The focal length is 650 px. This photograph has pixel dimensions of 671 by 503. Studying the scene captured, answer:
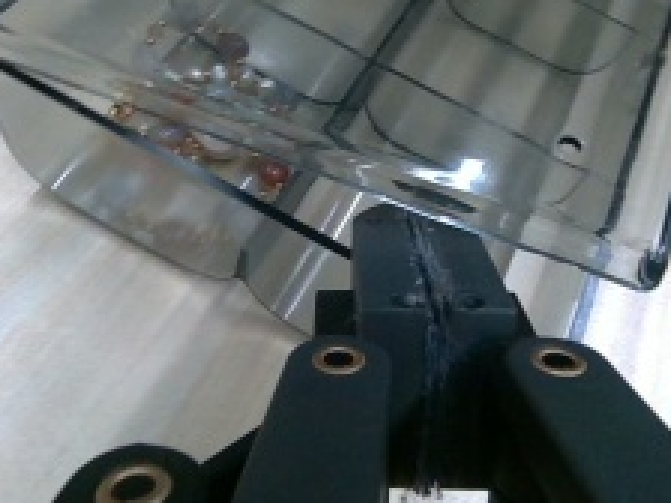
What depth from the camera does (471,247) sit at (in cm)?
9.5

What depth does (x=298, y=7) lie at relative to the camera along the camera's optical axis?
19.8 centimetres

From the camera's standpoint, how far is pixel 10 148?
0.502 feet

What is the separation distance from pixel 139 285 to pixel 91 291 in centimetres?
1.0

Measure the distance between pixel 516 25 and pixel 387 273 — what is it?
15.4 cm

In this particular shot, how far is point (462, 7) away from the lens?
21.1 cm

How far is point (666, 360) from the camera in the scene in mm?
166

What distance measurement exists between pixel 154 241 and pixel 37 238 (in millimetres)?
27

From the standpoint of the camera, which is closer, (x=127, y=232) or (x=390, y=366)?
(x=390, y=366)

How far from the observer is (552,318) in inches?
6.52

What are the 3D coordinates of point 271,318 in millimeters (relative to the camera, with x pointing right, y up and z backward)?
(-15, -15, -153)

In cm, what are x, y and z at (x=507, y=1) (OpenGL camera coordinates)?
(5.9, 8.5, -21.6)

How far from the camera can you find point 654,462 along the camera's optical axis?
2.25 inches

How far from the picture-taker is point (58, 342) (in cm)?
14.2

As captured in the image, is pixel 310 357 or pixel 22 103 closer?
pixel 310 357

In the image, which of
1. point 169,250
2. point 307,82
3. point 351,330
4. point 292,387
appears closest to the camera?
point 292,387

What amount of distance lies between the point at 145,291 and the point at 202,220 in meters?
0.022

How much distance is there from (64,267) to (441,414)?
10.3 centimetres

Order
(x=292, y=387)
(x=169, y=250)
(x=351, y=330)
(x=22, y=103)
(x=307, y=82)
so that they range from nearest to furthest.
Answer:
(x=292, y=387) → (x=351, y=330) → (x=22, y=103) → (x=169, y=250) → (x=307, y=82)

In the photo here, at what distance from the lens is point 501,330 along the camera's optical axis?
0.261ft

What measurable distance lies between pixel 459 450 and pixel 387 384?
1.7cm

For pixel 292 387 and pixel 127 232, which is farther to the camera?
pixel 127 232

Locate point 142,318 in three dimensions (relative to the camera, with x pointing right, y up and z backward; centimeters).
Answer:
(-4.3, -1.5, -14.7)
